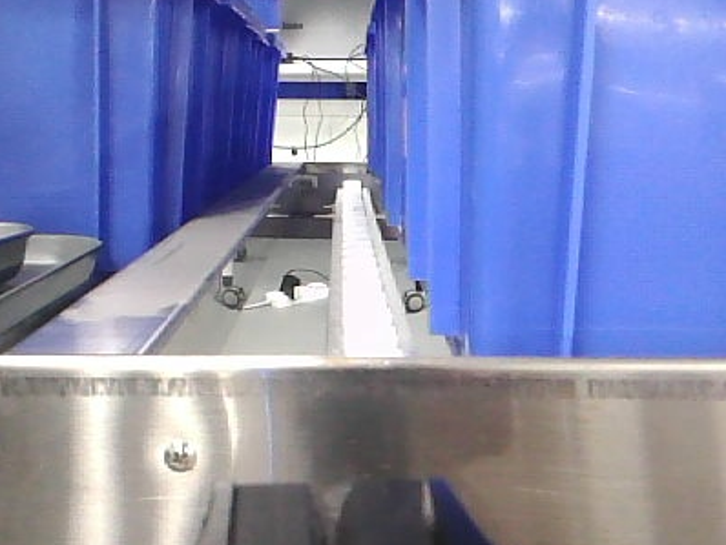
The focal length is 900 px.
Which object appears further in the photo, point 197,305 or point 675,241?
point 197,305

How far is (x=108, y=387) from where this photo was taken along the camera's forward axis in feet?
0.779

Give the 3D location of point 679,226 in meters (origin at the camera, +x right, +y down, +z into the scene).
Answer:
(0.090, -0.013, 0.264)

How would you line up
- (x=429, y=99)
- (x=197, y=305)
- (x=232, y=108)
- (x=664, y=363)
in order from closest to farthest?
(x=664, y=363) → (x=429, y=99) → (x=197, y=305) → (x=232, y=108)

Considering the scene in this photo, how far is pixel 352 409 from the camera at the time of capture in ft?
0.776

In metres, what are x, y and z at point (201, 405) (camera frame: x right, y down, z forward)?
(-0.043, 0.036, 0.238)

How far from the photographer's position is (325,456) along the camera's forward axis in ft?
0.776

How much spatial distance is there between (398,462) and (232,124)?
1.635 ft

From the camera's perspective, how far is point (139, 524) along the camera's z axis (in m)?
0.238

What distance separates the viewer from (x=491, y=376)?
0.778 feet

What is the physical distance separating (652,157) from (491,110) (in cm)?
4.7

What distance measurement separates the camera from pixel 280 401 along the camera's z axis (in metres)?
0.237

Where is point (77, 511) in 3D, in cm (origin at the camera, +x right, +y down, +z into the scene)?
(-7.6, 6.4, 23.6)

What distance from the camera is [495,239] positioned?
26.7 cm

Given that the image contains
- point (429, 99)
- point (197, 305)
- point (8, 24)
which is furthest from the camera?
point (8, 24)

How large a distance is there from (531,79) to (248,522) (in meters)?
0.188

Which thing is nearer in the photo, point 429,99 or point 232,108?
point 429,99

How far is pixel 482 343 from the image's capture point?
275mm

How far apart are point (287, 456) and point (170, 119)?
31.7 cm

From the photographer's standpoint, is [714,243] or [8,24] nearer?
[714,243]

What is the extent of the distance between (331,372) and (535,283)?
2.83 inches

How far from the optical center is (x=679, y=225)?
26.4 centimetres

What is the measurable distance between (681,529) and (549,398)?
4.8cm
